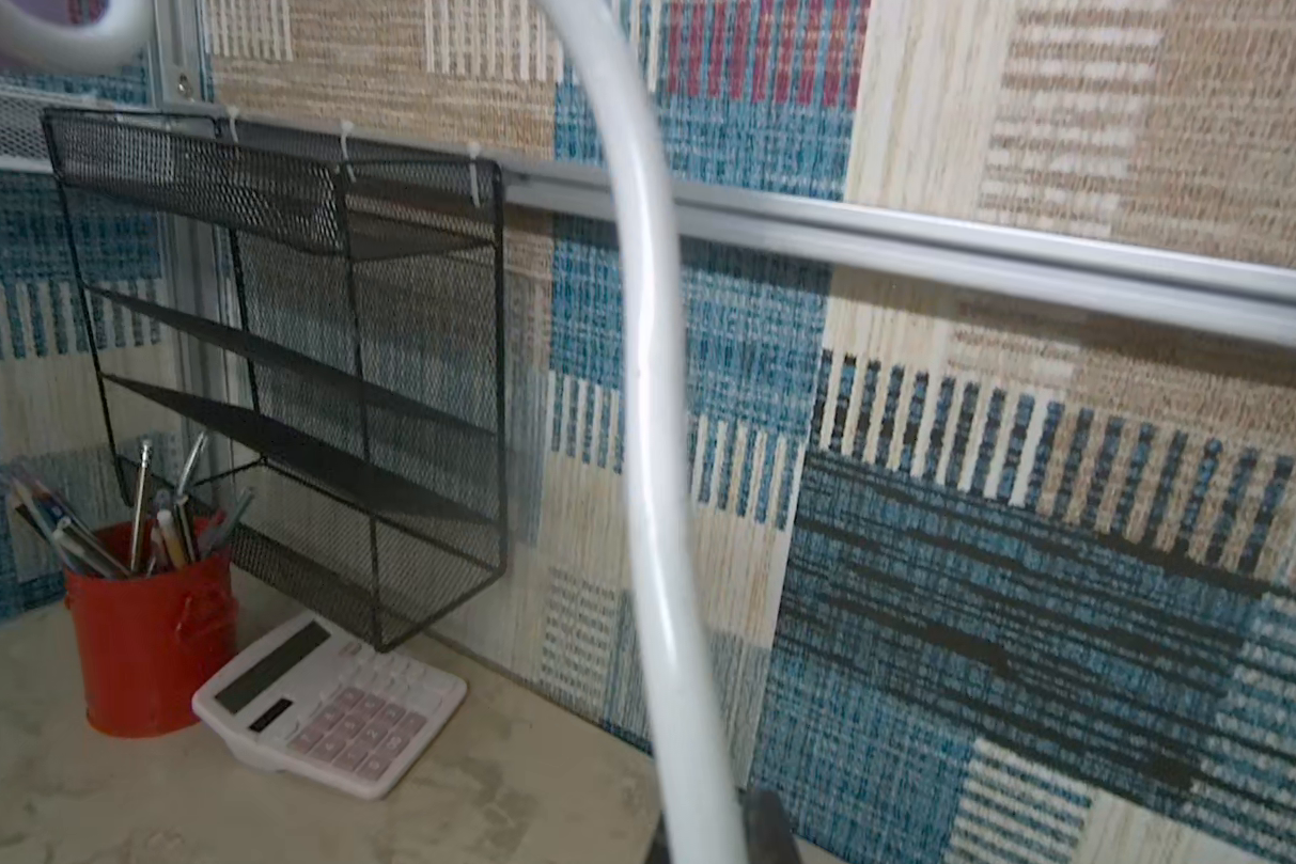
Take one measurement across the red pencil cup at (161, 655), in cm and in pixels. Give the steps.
Physical size ≈ 11.1 cm
Opposite edges: (148, 577), (174, 729)
Size in pixels = sqrt((174 - 148)^2 + (729 - 577)^2) = 154 px
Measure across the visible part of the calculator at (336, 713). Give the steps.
Physical size ≈ 15.1 cm
Opposite edges: (226, 665), (421, 751)
Size in pixels = sqrt((421 - 226)^2 + (751 - 665)^2) = 213 px
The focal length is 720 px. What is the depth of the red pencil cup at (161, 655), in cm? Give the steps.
Distance = focal length * physical size / size in pixels = 720 * 11.1 / 154 = 51.9 cm
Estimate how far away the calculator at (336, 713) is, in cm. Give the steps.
Distance = focal length * physical size / size in pixels = 720 * 15.1 / 213 = 51.0 cm
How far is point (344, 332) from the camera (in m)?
0.642
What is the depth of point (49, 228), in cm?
62.1
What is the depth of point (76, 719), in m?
0.509
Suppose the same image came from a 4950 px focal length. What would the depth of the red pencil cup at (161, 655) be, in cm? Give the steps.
Distance = focal length * physical size / size in pixels = 4950 * 11.1 / 154 = 356.8 cm
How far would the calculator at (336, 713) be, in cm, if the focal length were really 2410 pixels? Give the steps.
Distance = focal length * physical size / size in pixels = 2410 * 15.1 / 213 = 170.8 cm
